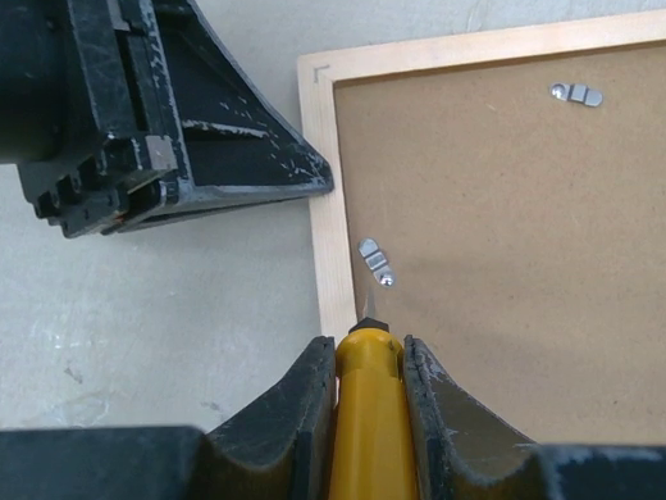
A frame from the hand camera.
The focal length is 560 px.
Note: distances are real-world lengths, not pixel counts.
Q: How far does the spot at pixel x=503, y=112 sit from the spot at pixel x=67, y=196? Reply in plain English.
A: A straight line from the spot at pixel x=67, y=196 to the spot at pixel x=503, y=112 would be 175 mm long.
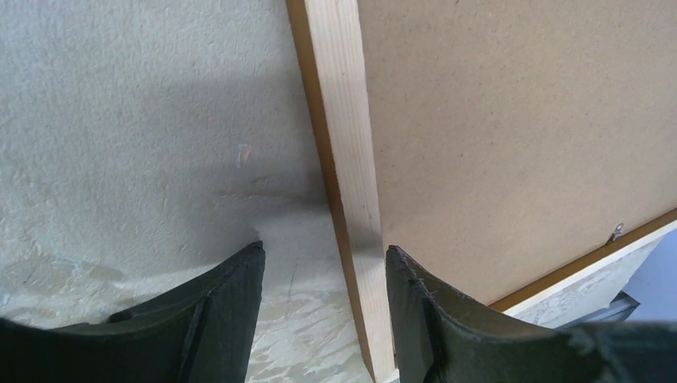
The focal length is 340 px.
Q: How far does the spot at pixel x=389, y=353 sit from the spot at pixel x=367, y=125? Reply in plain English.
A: A straight line from the spot at pixel x=367, y=125 to the spot at pixel x=389, y=353 would be 159 mm long.
